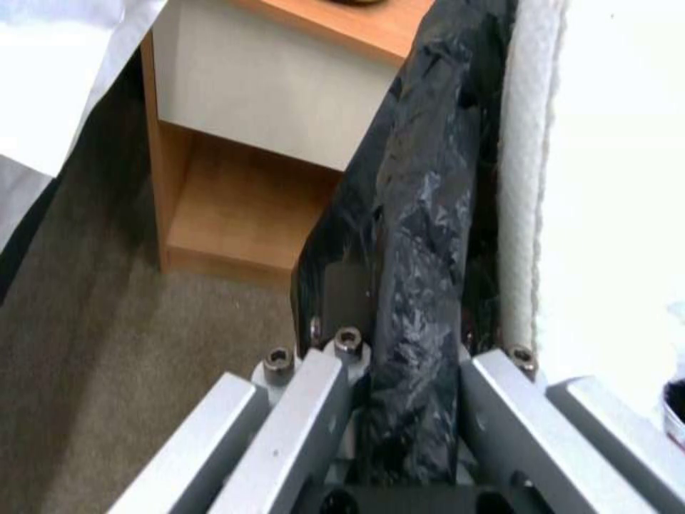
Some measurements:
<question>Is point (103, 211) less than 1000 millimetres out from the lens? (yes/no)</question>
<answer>Yes.</answer>
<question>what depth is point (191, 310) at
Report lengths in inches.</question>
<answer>I'd estimate 24.8 inches.</answer>
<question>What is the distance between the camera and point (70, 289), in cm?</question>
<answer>It's roughly 57.8 centimetres from the lens.</answer>
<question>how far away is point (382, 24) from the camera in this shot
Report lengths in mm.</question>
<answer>It's roughly 408 millimetres from the lens.</answer>
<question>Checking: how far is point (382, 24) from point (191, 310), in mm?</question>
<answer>~480 millimetres</answer>
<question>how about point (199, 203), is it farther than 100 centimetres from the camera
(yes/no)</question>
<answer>No.</answer>
